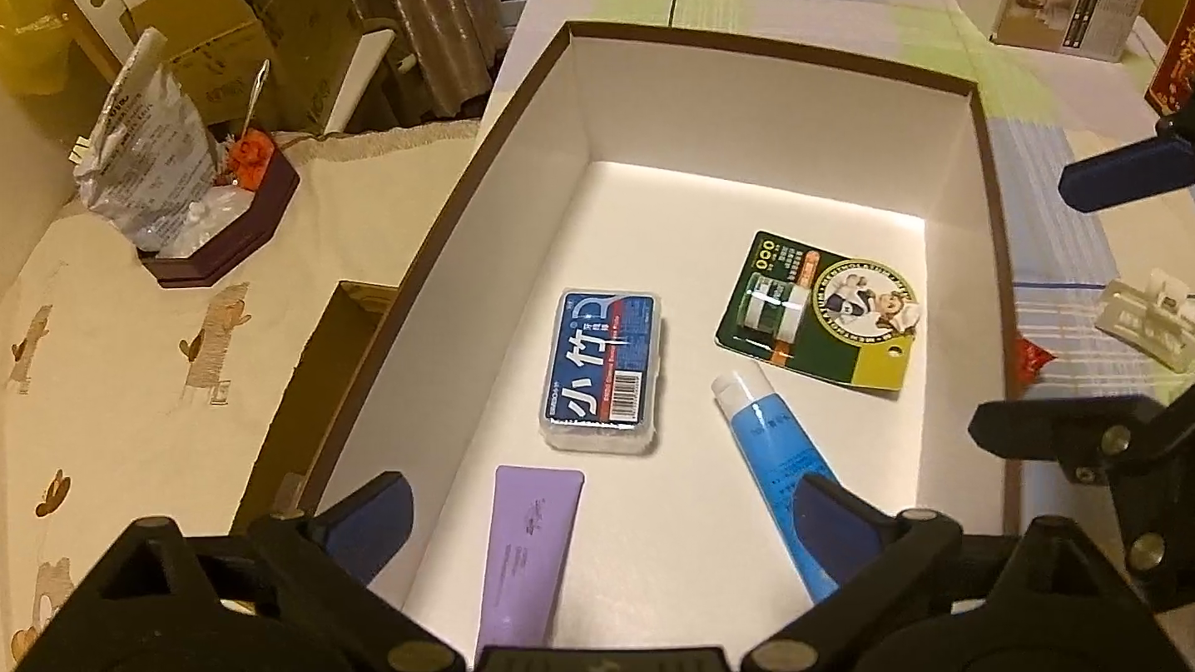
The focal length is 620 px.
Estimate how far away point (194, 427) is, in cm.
69.0
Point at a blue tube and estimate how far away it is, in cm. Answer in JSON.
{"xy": [771, 455], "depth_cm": 29.1}
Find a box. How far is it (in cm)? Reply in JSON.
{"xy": [977, 147], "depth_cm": 27.3}
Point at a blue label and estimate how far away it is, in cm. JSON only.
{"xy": [606, 373], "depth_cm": 31.5}
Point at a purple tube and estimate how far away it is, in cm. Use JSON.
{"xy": [528, 559], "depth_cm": 27.9}
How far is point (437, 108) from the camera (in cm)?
158.5
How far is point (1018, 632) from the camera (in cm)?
5.4
